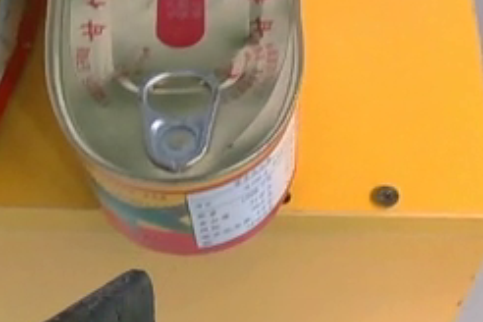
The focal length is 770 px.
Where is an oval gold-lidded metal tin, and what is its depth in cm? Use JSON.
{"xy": [173, 26], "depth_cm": 21.7}
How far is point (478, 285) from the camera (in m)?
0.611
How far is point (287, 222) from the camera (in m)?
0.235
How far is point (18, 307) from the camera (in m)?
0.286
